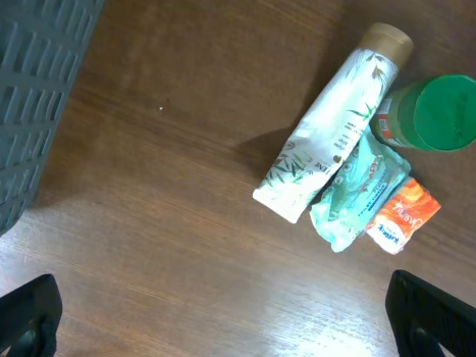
> If a tool sweeps the lid at 451,113 leftward in the camera image, does the lid at 451,113 get closer to the blue-green packet at 373,172?
Yes
> Sweeping across the picture rightward, which of the lid at 451,113 or the blue-green packet at 373,172 gets touched first?
The blue-green packet
